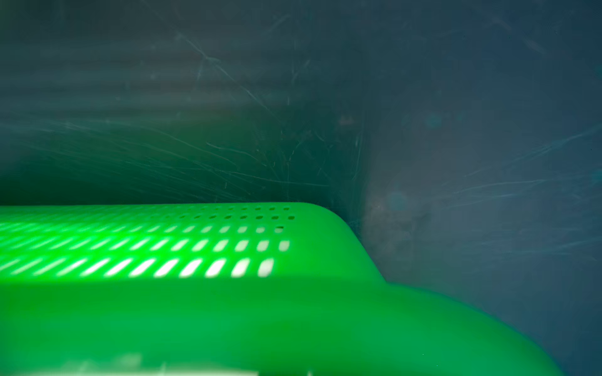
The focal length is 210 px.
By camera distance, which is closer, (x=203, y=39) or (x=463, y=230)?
(x=203, y=39)

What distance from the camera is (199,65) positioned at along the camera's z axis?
105 millimetres

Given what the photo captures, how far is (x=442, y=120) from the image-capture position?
10.9 cm

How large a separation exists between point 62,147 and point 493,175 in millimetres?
245

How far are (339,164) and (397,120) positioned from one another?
0.119ft

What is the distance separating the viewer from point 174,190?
0.13 m

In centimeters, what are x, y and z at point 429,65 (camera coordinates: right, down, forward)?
(6.3, -5.3, 10.2)

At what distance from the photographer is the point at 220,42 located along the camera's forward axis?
0.10 metres

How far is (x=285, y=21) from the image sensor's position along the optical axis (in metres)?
0.10

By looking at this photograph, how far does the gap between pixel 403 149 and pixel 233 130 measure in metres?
0.09

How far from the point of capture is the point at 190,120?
11.4 centimetres

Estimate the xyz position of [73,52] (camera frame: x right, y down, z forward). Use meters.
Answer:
(-0.113, -0.060, 0.104)

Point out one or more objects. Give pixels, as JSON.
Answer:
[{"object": "basket", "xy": [228, 318]}]

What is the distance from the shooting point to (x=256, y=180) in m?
0.12

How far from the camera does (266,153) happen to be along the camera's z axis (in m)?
0.12

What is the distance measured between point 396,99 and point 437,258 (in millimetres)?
99

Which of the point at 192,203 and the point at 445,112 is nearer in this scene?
the point at 445,112
